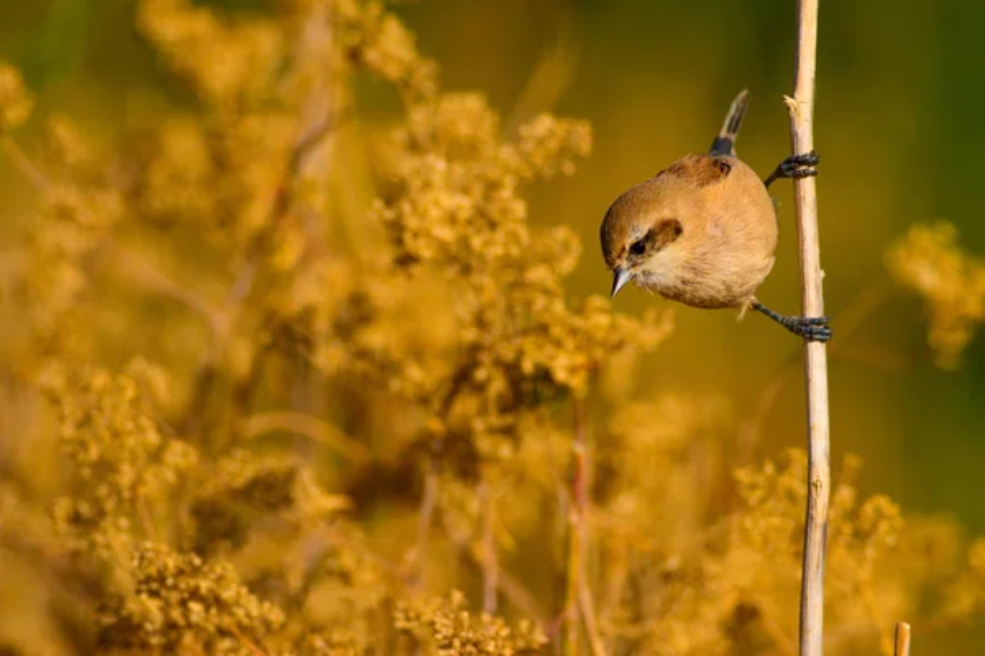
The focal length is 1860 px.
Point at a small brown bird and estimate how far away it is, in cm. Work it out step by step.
Position in the image: (706, 232)
Edges: (604, 222), (775, 238)
Size in pixels = √((775 − 604)² + (238 − 222)²) = 172 px
True size ≈ 4.8 cm
Depth = focal length × true size ÷ size in pixels = 1860 × 4.8 ÷ 172 = 51.9 cm
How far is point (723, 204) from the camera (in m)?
0.523
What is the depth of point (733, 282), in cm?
50.5
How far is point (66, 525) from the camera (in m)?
0.485
